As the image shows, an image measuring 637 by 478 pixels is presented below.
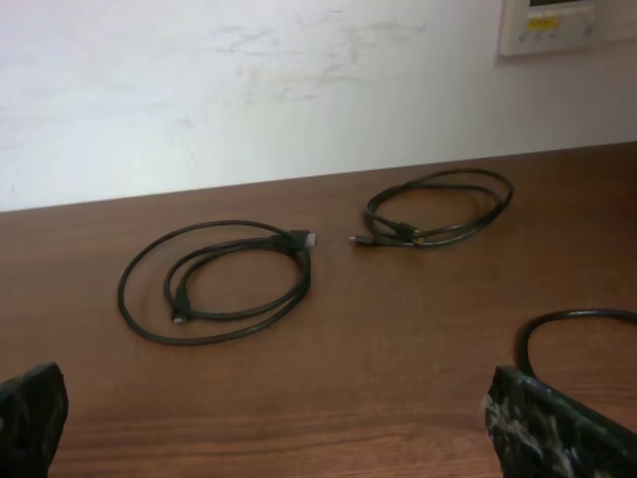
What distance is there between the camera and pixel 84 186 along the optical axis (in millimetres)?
586

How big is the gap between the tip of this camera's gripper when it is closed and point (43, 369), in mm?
49

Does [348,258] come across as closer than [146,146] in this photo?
Yes

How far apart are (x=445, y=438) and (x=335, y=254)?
21.8cm

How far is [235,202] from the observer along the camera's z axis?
570mm

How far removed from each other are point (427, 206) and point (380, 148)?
0.136 meters

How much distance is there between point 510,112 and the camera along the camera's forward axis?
62.3 cm

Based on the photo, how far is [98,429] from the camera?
0.917ft

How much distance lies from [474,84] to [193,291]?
1.503 ft

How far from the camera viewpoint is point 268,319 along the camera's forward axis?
362mm

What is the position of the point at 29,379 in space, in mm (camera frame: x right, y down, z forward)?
(-56, 27, 78)

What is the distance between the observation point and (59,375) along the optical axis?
3.49 inches

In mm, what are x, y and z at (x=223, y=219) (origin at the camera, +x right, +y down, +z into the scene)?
(-119, -24, 531)

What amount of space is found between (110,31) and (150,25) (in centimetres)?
4.9

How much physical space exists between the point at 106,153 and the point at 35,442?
0.566 m

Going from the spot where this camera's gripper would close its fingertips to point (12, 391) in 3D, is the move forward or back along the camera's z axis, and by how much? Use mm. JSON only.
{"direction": "back", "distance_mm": 21}

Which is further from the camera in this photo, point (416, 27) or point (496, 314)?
point (416, 27)

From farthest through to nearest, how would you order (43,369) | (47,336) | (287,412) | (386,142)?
(386,142) → (47,336) → (287,412) → (43,369)

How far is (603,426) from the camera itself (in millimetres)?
70

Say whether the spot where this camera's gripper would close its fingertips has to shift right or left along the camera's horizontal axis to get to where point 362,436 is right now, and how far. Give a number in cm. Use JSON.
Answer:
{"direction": "right", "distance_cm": 3.7}

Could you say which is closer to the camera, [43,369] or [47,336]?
[43,369]

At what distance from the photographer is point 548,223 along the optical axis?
482mm

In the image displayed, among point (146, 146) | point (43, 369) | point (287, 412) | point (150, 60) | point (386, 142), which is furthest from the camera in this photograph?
point (386, 142)

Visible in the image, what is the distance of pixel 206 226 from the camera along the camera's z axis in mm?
516

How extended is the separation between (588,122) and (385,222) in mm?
386

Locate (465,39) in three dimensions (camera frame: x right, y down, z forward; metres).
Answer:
(0.185, -0.254, 0.564)

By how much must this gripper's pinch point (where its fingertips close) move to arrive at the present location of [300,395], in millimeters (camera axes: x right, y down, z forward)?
(-4, 74, 206)
